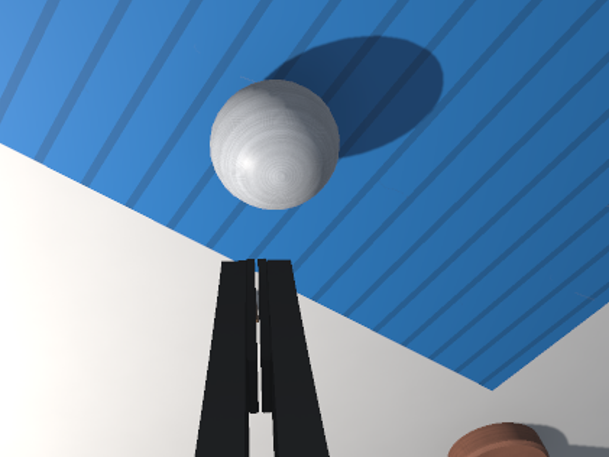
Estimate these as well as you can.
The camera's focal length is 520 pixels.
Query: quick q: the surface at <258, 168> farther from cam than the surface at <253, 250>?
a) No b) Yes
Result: a)
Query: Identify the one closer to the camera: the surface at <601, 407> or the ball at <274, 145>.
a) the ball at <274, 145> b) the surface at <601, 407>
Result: a)
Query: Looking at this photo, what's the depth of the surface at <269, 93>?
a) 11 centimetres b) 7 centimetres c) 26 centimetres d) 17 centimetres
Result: c)
